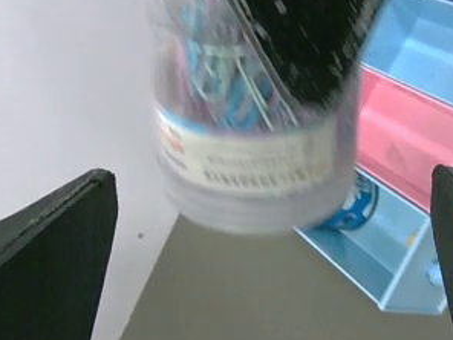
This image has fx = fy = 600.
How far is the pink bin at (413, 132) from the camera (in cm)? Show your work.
Actual size ~ 8.8 cm
Opposite edges: (406, 197), (447, 106)
Size in pixels = sqrt((447 - 406)**2 + (197 - 106)**2) = 100 px
Depth = focal length * actual size / size in pixels = 600 * 8.8 / 100 = 52.8 cm
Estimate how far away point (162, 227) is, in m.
0.738
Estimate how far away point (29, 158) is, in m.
0.615
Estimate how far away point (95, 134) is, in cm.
65.0
